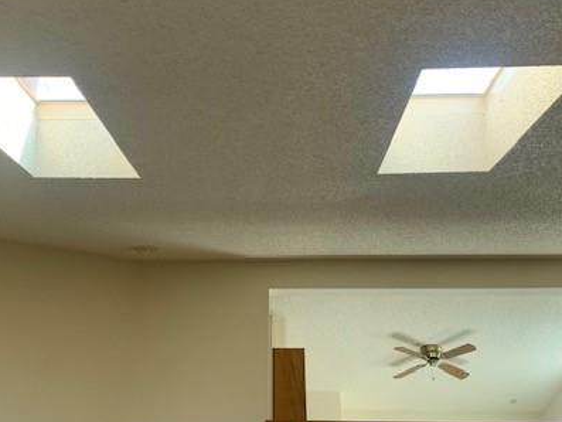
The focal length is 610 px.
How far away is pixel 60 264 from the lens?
457 centimetres

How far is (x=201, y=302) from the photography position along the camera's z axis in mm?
4796

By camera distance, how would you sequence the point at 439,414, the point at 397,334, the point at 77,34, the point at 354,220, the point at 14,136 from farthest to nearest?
the point at 439,414, the point at 397,334, the point at 354,220, the point at 14,136, the point at 77,34

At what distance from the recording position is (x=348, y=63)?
2.52 metres

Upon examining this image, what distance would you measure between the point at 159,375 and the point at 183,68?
276 cm

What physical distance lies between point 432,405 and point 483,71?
6264mm

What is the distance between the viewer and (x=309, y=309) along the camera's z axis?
5.40 metres

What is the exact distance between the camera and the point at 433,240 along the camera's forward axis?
4.49 metres

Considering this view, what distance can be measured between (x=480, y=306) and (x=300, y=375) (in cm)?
194

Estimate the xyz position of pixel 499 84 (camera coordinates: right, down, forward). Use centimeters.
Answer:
(118, -68, 343)

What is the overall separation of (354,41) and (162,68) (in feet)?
2.58

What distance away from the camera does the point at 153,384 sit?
448cm

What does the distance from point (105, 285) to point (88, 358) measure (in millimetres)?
594

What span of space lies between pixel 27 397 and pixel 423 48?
343 centimetres

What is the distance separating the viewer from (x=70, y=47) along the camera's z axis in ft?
7.91

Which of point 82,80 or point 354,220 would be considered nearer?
point 82,80

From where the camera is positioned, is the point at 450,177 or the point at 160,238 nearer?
the point at 450,177

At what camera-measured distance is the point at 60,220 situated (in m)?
4.02

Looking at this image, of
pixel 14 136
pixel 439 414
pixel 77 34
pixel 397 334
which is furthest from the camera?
pixel 439 414

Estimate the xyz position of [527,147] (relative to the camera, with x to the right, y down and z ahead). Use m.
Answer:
(1.26, -0.32, 3.22)

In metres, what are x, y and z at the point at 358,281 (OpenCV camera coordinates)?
(0.62, 0.57, 4.90)

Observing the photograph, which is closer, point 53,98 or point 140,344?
point 53,98

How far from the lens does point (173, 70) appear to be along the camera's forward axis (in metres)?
2.54
